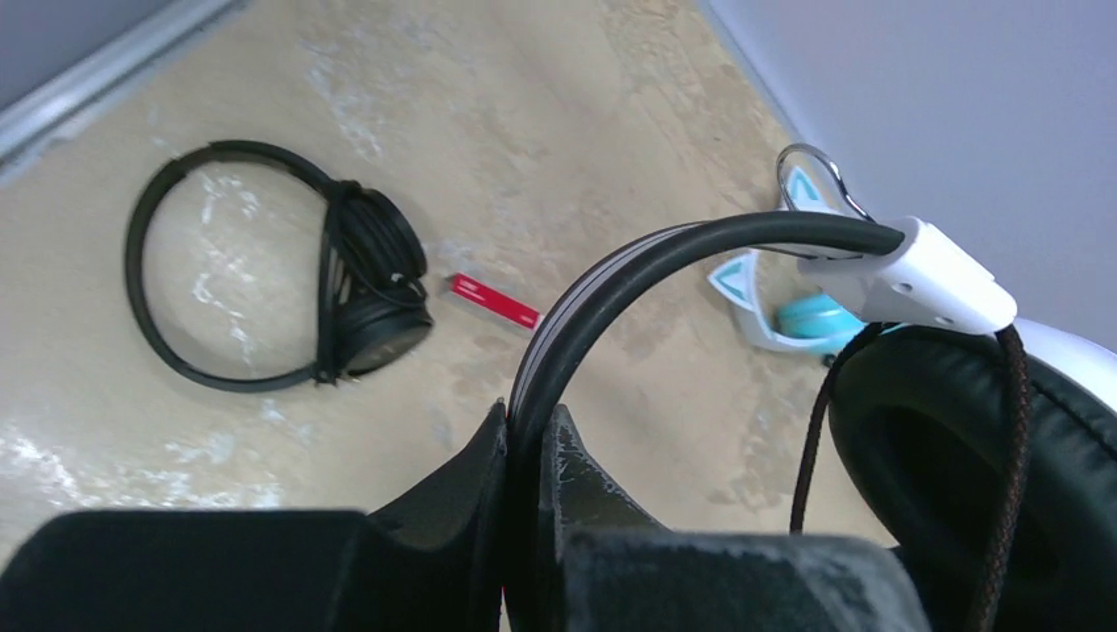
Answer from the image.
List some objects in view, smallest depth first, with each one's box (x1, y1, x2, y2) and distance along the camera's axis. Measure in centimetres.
- black headphones: [508, 211, 1117, 631]; 16.9 cm
- black headphones: [124, 140, 433, 392]; 33.7 cm

